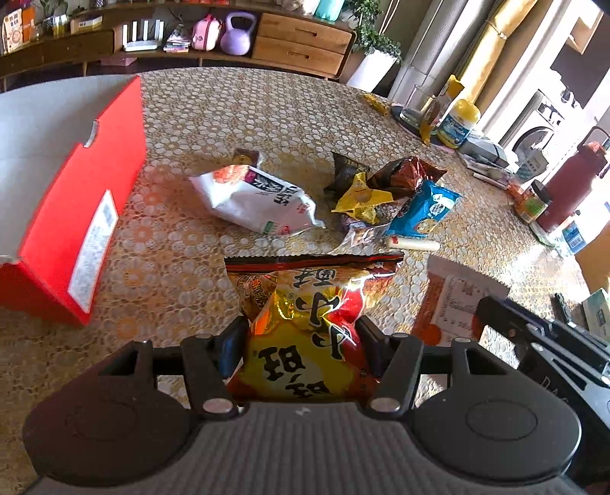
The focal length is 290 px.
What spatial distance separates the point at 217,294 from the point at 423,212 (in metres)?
0.215

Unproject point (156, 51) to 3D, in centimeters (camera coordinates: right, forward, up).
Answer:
(-83.0, 116.1, 116.0)

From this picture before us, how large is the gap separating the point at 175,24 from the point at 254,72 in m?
1.390

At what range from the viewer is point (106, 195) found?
196mm

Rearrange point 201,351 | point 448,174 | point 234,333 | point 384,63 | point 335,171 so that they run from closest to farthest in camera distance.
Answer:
1. point 201,351
2. point 234,333
3. point 335,171
4. point 448,174
5. point 384,63

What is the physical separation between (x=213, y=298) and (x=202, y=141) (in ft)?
0.692

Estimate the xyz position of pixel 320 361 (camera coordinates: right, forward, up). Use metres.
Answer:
(0.007, 0.106, -0.042)

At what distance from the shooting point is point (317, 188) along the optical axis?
0.329 meters

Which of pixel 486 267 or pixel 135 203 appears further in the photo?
pixel 486 267

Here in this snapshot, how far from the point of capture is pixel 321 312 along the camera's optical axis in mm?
114

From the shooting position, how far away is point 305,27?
3.758 ft

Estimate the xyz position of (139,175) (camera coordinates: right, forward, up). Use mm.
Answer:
(-178, 268, 86)

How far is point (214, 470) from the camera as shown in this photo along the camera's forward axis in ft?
0.138

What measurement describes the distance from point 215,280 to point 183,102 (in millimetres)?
307

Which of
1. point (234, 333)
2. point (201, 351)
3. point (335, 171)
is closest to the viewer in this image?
point (201, 351)

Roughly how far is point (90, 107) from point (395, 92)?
1.791 m

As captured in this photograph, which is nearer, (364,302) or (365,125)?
(364,302)

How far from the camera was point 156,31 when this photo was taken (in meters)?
1.127

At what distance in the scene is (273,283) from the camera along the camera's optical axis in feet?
0.431

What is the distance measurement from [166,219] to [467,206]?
1.451 ft

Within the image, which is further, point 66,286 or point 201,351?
point 66,286

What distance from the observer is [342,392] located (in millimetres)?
101

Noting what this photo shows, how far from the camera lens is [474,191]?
0.458 metres
